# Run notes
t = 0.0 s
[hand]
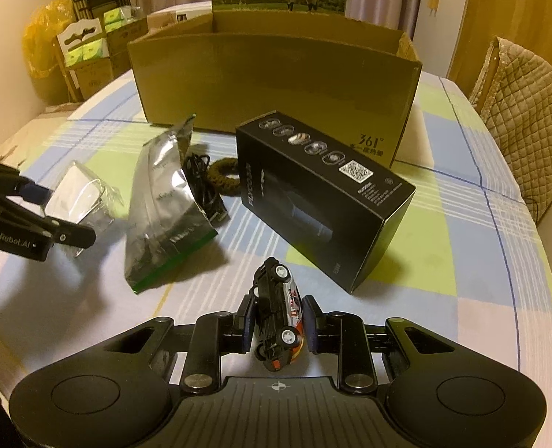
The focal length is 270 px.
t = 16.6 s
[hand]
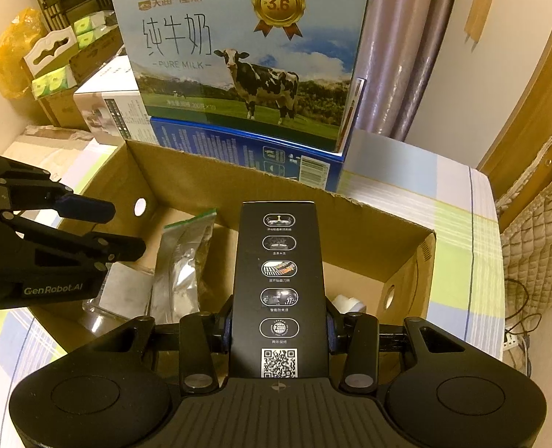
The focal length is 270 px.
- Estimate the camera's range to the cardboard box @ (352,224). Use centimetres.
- 25.3 cm
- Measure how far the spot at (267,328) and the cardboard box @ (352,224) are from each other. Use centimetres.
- 18.3 cm
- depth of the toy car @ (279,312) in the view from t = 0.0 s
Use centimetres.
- 11.1 cm
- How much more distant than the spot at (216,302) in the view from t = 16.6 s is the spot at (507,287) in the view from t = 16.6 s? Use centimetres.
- 22.1 cm
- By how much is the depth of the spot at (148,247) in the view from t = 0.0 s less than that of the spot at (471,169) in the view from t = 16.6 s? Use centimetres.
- 25.6 cm
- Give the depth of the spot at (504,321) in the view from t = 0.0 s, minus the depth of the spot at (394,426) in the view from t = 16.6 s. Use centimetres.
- 13.2 cm
